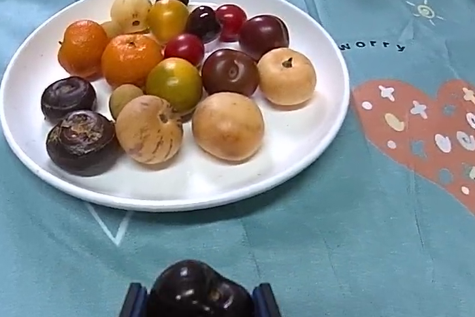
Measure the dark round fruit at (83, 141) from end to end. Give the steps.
Real span ~ 4.1 cm
Edge pixels: (65, 170), (102, 115)
Span in pixels = sqrt((102 - 65)**2 + (170 - 115)**2) = 66 px
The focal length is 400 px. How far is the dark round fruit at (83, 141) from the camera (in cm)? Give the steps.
Distance = focal length * real span / span in pixels = 400 * 4.1 / 66 = 24.8 cm
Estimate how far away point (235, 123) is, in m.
0.236
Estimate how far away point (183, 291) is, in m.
0.111
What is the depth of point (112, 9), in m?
0.319
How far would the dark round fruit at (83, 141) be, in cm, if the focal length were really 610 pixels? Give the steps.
Distance = focal length * real span / span in pixels = 610 * 4.1 / 66 = 37.9 cm
